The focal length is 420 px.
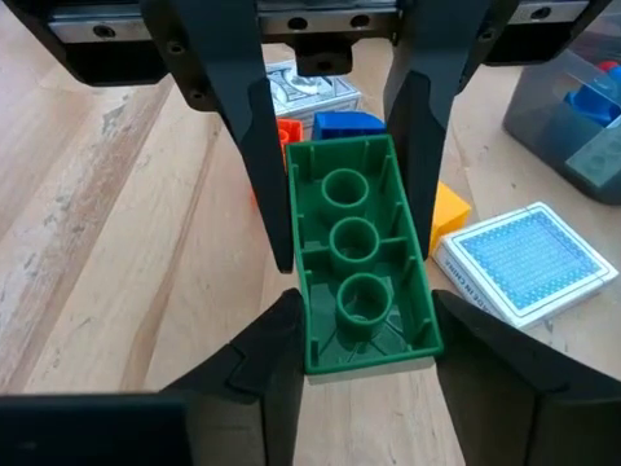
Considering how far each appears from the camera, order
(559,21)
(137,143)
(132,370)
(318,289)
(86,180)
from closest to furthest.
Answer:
(318,289) < (559,21) < (132,370) < (86,180) < (137,143)

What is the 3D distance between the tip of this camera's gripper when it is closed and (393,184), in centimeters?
3.4

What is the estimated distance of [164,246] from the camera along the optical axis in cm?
23.8

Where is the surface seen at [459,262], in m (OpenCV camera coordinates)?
(0.085, 0.016, 0.233)

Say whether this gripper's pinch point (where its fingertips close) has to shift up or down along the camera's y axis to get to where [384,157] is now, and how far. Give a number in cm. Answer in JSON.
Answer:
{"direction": "up", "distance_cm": 4.1}

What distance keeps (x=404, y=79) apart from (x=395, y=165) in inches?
1.00

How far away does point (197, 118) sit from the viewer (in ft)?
1.048

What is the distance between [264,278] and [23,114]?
214mm

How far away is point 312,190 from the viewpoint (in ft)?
0.406

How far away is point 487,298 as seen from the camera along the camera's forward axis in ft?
0.729

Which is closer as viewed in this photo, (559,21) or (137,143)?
(559,21)

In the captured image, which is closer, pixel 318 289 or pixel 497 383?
pixel 497 383

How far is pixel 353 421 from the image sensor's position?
0.187m

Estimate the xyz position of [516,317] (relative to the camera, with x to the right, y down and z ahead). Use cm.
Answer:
(10.7, 4.4, 21.2)

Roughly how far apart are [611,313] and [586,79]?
166mm

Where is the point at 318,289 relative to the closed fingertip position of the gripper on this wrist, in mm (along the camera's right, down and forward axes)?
(-13, -4, 2)

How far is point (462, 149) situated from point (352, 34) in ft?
0.748

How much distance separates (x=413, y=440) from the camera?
0.184 m

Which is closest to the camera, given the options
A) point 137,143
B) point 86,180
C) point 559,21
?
point 559,21

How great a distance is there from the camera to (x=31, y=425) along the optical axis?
36 mm

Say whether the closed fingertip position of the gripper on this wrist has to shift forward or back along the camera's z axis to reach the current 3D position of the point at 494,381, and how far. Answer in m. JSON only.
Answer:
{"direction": "back", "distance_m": 0.039}

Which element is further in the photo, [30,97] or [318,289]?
[30,97]

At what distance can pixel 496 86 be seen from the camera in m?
0.419

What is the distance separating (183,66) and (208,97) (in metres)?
0.017

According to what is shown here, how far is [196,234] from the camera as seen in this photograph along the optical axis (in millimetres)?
246

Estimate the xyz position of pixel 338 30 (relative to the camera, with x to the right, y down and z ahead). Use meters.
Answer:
(0.009, -0.065, 0.134)

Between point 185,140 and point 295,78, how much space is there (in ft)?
0.339
